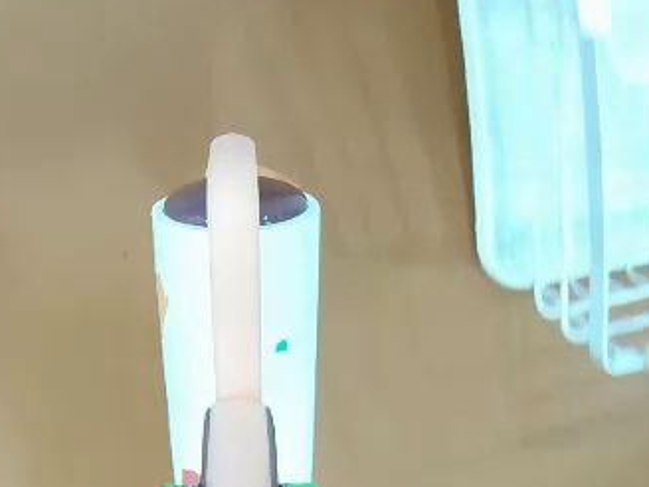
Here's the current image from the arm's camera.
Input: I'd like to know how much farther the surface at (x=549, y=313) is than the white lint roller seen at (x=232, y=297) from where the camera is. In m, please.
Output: 0.356 meters
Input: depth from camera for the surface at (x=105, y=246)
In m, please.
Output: 0.437 meters
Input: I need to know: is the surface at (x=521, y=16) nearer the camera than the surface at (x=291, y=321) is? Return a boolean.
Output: false
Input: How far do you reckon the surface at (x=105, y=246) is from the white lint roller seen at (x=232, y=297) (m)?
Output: 0.314 meters
